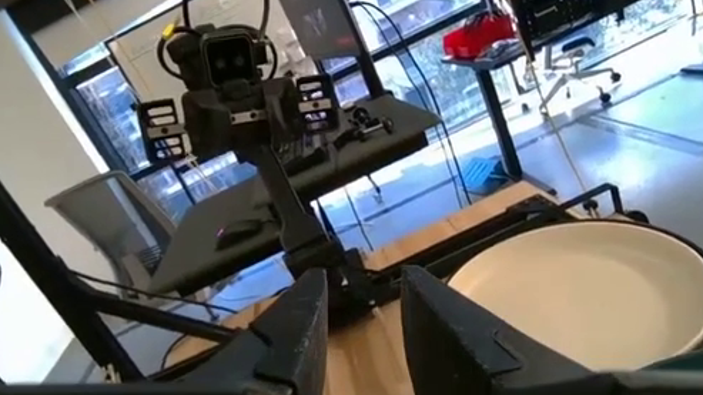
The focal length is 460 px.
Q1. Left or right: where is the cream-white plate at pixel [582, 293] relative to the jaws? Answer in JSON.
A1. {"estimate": "right"}

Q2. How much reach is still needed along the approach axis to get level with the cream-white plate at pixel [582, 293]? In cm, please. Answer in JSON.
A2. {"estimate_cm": 22.2}

